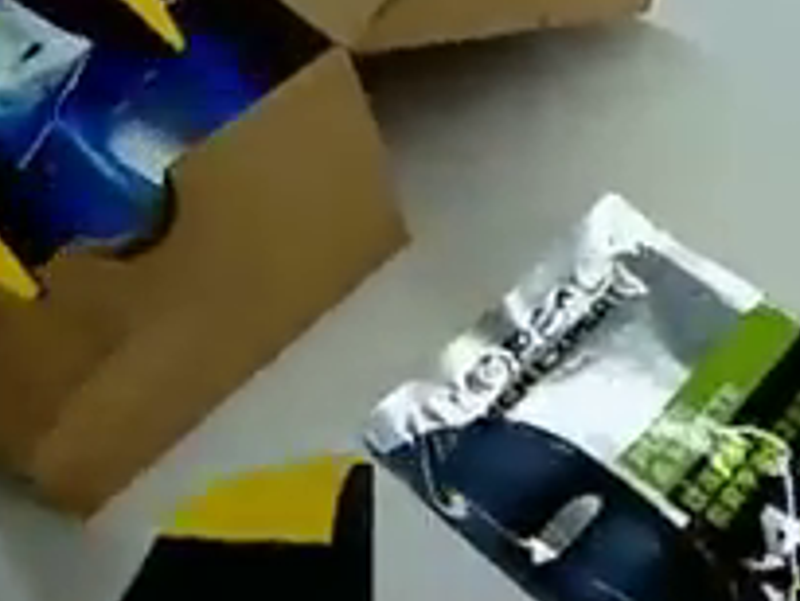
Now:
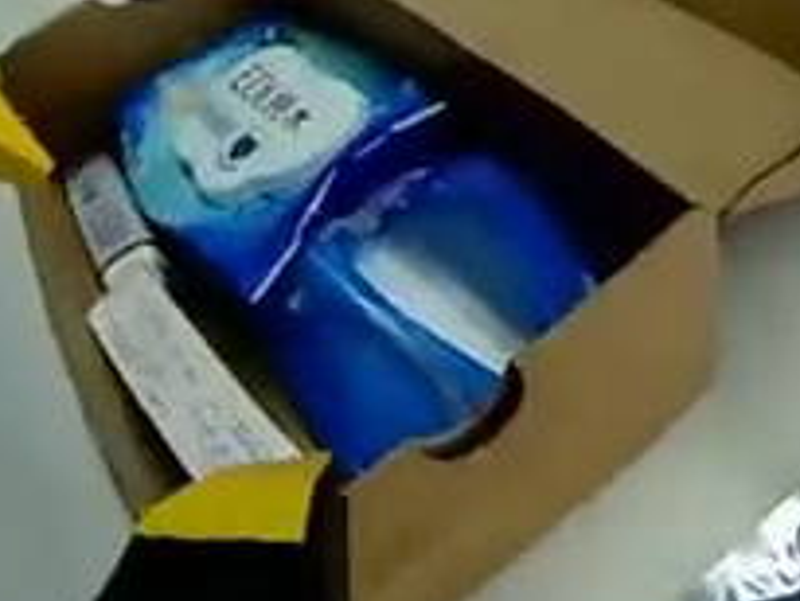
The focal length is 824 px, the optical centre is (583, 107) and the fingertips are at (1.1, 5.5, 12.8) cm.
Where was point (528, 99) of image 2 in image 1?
out of view
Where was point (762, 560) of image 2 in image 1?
[441, 389]
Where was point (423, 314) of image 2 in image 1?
[138, 161]
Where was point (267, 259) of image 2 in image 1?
[33, 133]
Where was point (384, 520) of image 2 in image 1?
[64, 314]
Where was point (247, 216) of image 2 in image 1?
[26, 104]
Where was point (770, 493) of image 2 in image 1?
[448, 328]
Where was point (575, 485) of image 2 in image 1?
[273, 336]
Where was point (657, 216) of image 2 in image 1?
[306, 56]
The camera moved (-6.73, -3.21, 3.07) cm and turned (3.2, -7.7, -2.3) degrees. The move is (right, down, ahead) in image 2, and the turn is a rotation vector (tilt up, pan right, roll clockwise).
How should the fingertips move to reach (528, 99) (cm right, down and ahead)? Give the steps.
Match in image 1: out of view, so can't triangulate
Depth: about 24.5 cm
Right of the camera = (x - centre x) * depth / focal length = (528 - 583) * 24.5 / 824 = -1.6 cm
Down from the camera = (y - centre y) * depth / focal length = (99 - 107) * 24.5 / 824 = -0.2 cm
Offset = (right, down, depth) - fingertips = (-1.6, -0.2, 24.5) - (1.1, 5.5, 12.8) = (-2.7, -5.7, 11.7) cm
Is that point where the fingertips would close? no
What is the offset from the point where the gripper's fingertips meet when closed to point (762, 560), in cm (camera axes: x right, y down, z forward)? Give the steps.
Match in image 1: (441, 389)
Lens distortion: too large to triangulate
Depth: about 20.9 cm
Right of the camera: about 5.2 cm
Down from the camera: about 13.1 cm
Offset = (right, down, depth) - fingertips = (5.2, 13.1, 20.9) - (1.1, 5.5, 12.8) = (4.1, 7.6, 8.1) cm
Is that point where the fingertips would close? no
